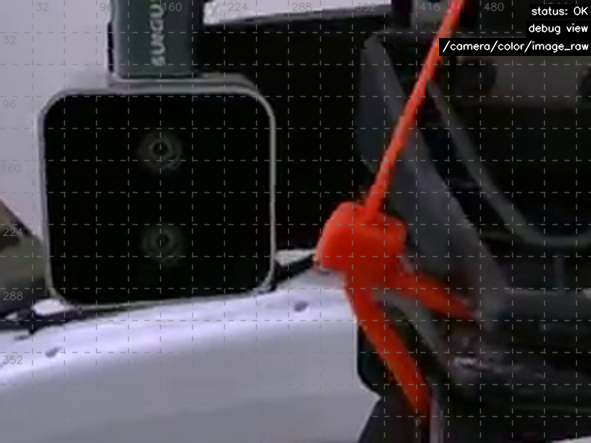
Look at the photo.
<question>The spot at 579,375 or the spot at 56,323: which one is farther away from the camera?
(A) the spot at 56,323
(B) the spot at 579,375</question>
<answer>A</answer>
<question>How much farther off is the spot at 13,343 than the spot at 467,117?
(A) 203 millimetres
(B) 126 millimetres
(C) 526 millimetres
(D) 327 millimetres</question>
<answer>A</answer>
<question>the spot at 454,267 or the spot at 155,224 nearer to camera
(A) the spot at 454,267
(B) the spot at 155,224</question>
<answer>A</answer>
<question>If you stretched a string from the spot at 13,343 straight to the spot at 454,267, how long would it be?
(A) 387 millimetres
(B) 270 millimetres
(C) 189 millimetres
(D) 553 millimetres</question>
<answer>B</answer>
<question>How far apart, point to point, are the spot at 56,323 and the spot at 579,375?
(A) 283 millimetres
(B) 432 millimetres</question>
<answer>A</answer>
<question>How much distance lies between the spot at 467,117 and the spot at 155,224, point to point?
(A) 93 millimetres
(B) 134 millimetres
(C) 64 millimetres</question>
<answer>C</answer>
